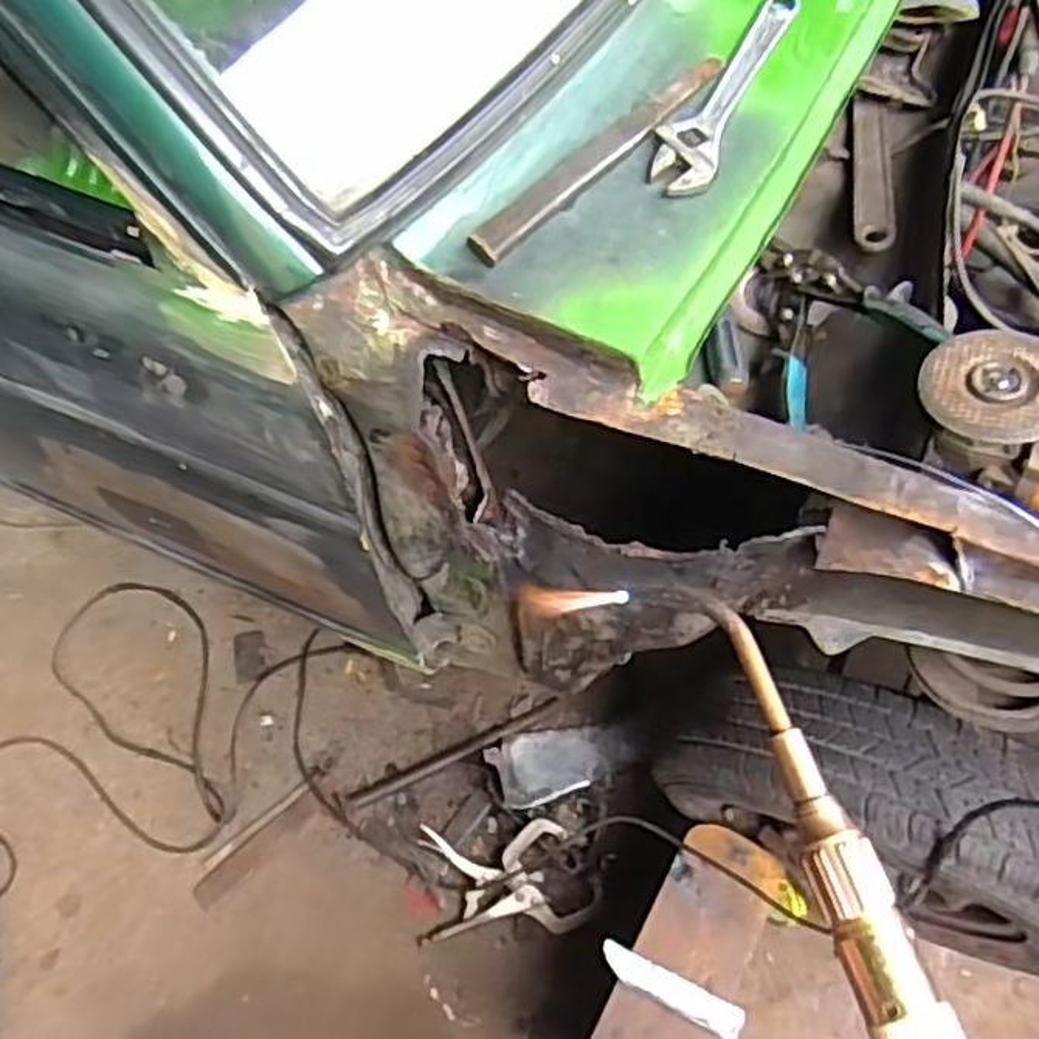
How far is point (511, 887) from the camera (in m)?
1.29
